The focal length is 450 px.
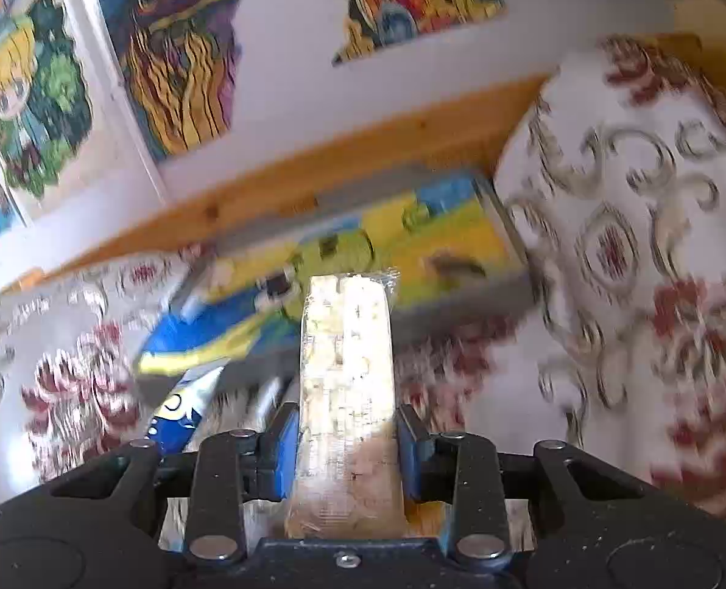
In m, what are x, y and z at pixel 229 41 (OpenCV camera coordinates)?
(-0.176, -0.343, 0.527)

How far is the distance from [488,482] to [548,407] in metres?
0.204

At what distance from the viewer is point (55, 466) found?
35.1cm

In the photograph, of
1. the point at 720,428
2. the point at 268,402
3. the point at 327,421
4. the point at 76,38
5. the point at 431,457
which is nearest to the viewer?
the point at 431,457

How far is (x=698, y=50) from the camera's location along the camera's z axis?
38.8cm

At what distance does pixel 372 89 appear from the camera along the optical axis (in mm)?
550

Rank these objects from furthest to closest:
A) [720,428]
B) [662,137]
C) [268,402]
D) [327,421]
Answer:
[268,402] > [662,137] > [720,428] > [327,421]

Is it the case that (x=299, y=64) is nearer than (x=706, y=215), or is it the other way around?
(x=706, y=215)

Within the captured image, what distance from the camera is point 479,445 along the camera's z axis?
91 millimetres

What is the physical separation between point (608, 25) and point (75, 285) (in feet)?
2.546

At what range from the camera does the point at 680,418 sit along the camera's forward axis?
181 mm

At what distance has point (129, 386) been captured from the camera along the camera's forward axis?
411mm

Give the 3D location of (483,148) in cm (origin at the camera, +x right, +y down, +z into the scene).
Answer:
(14.1, -17.1, 50.1)

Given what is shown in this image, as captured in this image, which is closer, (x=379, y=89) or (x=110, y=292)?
(x=110, y=292)

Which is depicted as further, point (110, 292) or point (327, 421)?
point (110, 292)

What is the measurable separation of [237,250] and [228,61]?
262mm

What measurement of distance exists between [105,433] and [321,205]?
361mm

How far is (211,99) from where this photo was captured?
0.564 meters

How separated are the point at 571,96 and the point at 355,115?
292 mm

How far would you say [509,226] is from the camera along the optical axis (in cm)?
36.4

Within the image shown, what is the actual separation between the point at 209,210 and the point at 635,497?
0.576 m

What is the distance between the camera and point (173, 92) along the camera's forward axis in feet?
1.833

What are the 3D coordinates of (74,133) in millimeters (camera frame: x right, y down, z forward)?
(-454, -259, 585)
